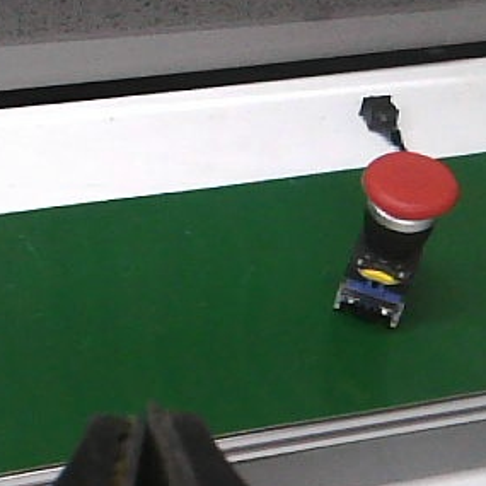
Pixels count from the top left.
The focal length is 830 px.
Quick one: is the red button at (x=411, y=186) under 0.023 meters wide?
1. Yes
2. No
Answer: 2
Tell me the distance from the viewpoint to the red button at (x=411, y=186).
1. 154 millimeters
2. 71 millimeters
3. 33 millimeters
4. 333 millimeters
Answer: 4
